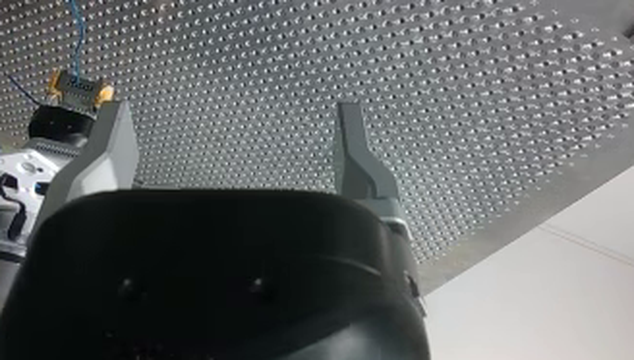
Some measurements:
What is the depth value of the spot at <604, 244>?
199.0 cm
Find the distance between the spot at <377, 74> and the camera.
63.4 cm
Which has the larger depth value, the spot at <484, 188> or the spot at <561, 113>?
The spot at <484, 188>
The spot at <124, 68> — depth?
72.3 cm
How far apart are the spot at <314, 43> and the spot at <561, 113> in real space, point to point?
26.3 cm
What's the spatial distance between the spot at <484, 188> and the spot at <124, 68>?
47.7 cm
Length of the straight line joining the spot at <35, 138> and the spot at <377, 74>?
35.8 cm
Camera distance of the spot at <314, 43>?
61.7 cm
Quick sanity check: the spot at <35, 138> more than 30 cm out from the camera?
Yes
